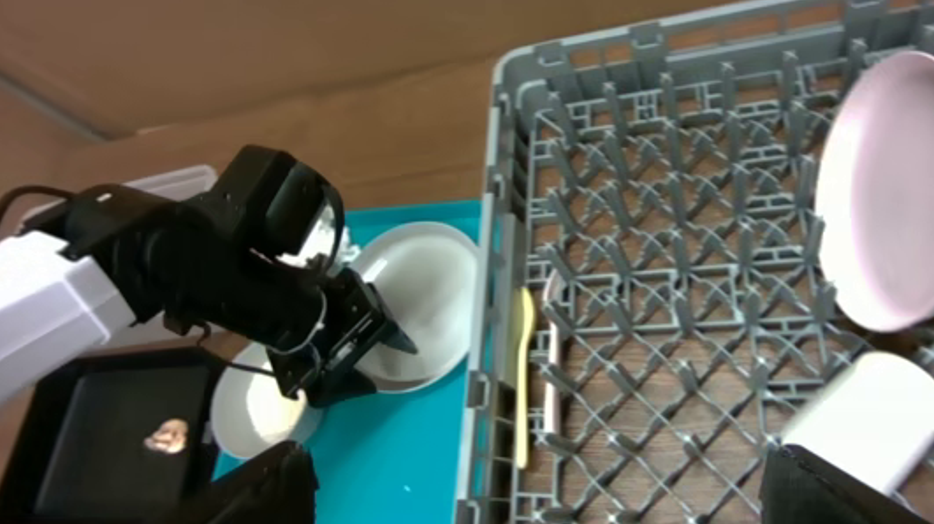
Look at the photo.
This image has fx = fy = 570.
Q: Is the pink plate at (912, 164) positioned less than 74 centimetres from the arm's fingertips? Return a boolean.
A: true
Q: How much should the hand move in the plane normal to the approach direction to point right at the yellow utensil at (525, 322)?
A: 1.3 centimetres left / 19.0 centimetres down
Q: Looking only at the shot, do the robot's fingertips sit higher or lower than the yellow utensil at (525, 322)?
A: lower
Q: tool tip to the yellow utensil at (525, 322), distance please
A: 42.1 centimetres
